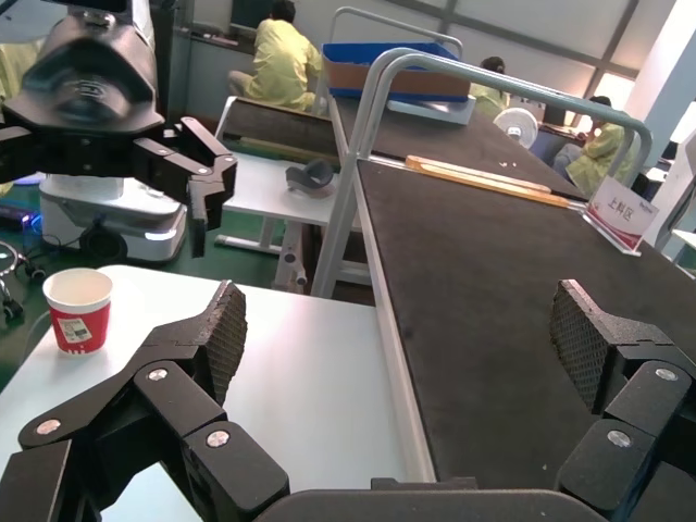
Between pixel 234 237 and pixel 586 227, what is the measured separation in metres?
2.074

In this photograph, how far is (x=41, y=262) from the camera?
2.124 meters

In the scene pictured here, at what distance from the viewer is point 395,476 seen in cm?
64.4

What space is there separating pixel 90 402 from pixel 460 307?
0.560m

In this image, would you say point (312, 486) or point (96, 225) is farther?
point (96, 225)

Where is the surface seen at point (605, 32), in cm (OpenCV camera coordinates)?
(242.9, -216.0, 437.1)

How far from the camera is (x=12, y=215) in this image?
7.426ft

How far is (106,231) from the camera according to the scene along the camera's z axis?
2.174m

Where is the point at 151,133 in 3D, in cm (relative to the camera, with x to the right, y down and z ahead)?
(-11.2, -7.3, 27.7)

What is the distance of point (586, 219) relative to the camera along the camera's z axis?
107.3 cm

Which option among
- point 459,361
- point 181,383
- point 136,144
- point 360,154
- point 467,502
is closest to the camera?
point 467,502

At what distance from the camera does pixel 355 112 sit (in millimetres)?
1474

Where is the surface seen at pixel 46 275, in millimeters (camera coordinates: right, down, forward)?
(-1284, 63, 2056)

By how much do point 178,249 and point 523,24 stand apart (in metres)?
3.736

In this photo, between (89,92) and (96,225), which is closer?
(89,92)

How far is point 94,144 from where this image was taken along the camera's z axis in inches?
10.28

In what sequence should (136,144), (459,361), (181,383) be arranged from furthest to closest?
(459,361) → (136,144) → (181,383)

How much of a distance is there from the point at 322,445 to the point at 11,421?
0.392 m

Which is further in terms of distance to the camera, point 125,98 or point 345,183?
point 345,183

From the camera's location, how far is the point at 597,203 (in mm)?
1103

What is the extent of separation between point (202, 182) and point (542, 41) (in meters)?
4.981

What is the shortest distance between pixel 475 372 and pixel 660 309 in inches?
17.30

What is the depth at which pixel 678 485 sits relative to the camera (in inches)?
16.84
